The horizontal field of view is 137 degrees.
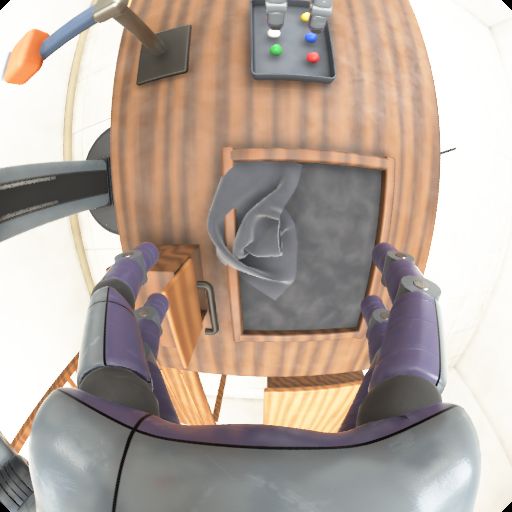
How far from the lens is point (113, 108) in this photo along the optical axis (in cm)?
29.6

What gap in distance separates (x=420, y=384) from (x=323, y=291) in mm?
387

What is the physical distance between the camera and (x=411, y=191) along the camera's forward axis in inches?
13.01

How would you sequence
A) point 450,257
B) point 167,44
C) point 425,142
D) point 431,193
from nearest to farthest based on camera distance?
1. point 167,44
2. point 425,142
3. point 431,193
4. point 450,257

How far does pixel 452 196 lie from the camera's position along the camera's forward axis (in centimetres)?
100.8

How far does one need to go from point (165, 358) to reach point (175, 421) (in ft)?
1.807

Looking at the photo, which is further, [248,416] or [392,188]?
[248,416]

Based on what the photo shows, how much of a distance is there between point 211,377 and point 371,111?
6.686ft

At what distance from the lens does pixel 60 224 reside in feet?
3.422

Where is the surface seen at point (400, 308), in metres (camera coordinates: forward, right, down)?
(0.065, 0.054, 0.019)

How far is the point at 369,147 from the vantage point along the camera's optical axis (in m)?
0.311

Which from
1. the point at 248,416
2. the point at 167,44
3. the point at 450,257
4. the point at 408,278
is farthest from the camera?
the point at 248,416

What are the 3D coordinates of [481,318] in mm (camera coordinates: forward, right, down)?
(1369, 2553, 708)

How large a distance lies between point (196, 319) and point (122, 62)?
557mm

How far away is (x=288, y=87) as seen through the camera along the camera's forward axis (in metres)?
0.283

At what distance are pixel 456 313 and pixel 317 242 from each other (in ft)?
6.985

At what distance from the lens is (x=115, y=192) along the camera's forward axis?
36.1cm

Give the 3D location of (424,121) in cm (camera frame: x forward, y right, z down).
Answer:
(27.4, 33.9, -27.1)

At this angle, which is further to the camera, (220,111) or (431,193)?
(431,193)

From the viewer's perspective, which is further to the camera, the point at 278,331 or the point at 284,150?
the point at 278,331

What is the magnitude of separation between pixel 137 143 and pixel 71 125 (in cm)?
148.6

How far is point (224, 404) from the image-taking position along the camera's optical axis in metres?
1.706

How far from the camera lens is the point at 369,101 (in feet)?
0.910
